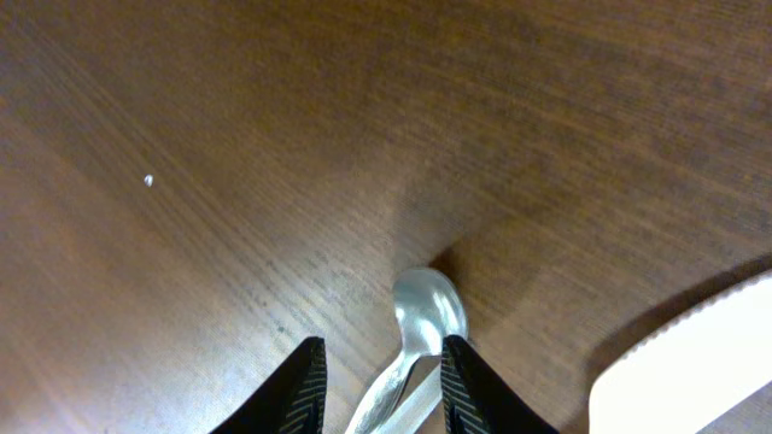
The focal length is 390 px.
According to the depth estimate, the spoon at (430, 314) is 124 mm from the camera.
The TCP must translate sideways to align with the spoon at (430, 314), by 15 mm to the right.
